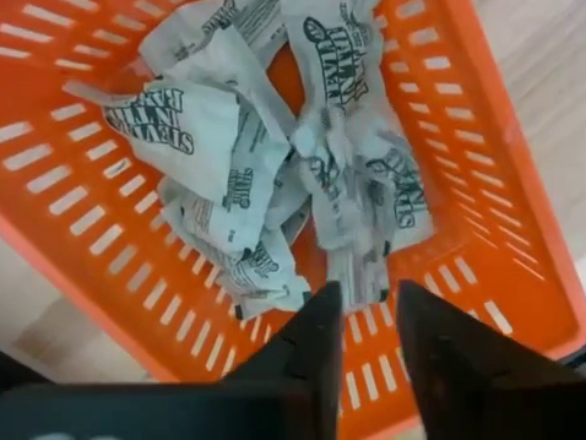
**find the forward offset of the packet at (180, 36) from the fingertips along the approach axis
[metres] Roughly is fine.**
Approx. 0.03 m.

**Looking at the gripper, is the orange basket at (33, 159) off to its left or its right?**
For the orange basket at (33, 159), it's left.

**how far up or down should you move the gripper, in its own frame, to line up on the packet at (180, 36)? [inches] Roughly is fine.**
Shift 3 in up.

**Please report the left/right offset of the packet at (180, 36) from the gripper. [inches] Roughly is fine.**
2 in left.

